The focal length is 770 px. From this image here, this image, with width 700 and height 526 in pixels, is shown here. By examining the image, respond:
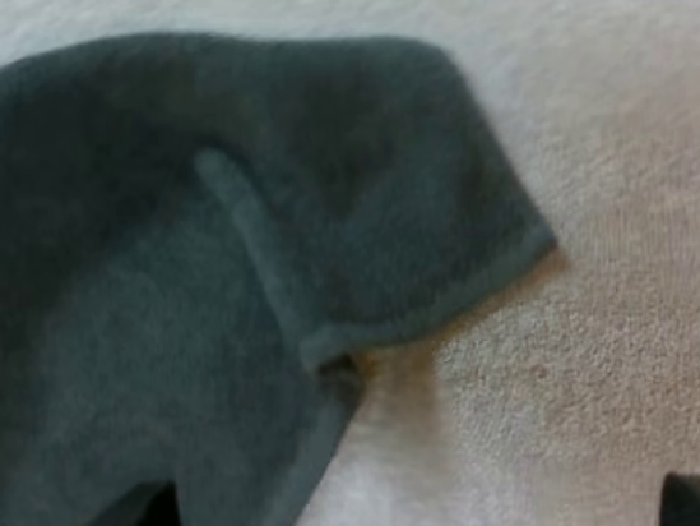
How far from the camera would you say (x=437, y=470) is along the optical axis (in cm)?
32.0

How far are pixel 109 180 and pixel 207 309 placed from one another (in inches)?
2.58

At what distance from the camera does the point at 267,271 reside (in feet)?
1.05

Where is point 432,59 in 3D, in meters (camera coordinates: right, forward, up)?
(0.036, 0.338, 0.088)

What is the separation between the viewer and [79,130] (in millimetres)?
316

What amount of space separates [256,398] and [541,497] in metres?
0.12

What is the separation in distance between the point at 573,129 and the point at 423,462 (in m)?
0.16

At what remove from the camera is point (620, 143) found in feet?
1.11

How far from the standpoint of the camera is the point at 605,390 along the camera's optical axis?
0.32m

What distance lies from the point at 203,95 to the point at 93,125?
0.04m

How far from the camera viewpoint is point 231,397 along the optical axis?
1.050 feet

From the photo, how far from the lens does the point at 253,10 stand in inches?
13.90

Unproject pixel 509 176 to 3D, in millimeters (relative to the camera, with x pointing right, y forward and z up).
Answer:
(68, 332, 37)

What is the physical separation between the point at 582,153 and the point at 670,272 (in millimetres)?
63

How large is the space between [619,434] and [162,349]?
0.19 meters

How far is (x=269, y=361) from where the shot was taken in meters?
0.32

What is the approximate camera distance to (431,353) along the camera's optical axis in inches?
12.89

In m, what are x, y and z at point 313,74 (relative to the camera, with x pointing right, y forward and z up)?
(-0.015, 0.319, 0.076)
